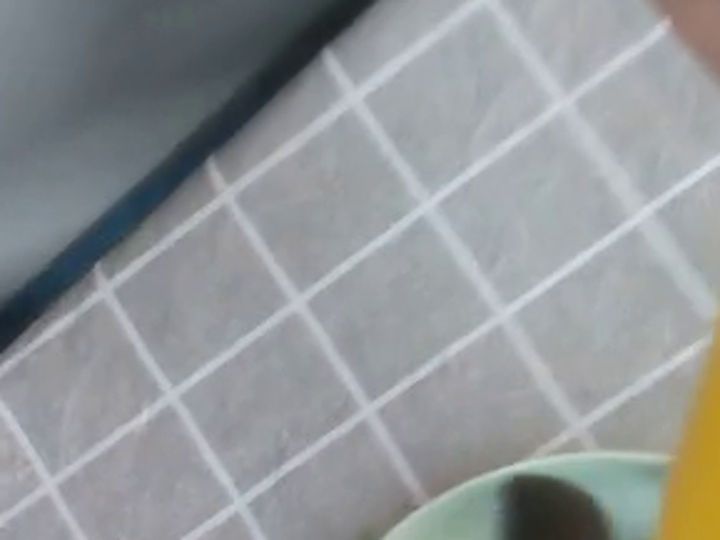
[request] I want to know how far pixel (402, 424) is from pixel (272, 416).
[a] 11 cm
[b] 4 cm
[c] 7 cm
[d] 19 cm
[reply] [b]
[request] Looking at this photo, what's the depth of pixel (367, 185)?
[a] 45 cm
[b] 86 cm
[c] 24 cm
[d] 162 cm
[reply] [a]
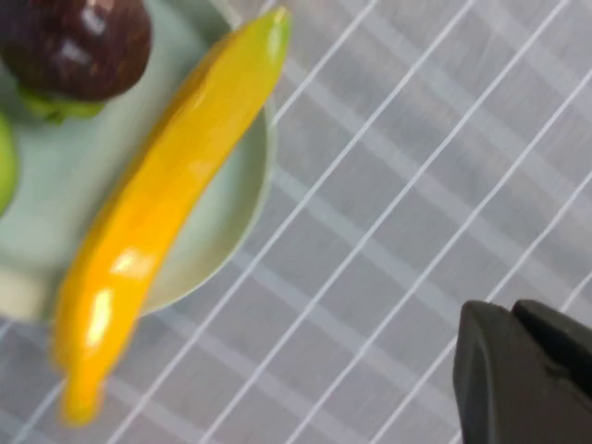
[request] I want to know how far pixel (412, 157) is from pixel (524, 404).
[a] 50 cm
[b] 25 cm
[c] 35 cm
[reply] [b]
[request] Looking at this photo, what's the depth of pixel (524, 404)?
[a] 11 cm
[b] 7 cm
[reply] [b]
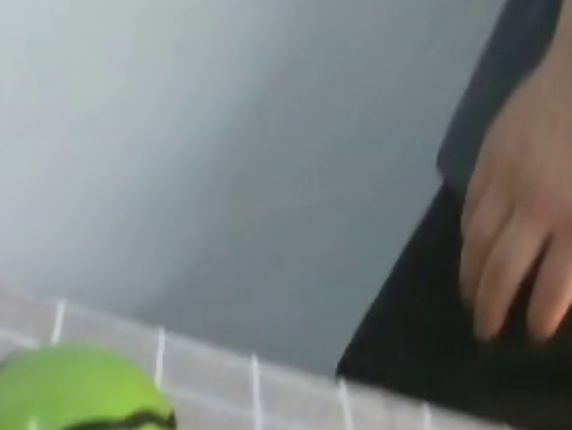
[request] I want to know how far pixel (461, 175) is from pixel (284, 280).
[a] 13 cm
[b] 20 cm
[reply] [b]
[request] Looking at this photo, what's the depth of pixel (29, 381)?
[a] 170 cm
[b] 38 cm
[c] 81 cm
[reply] [b]
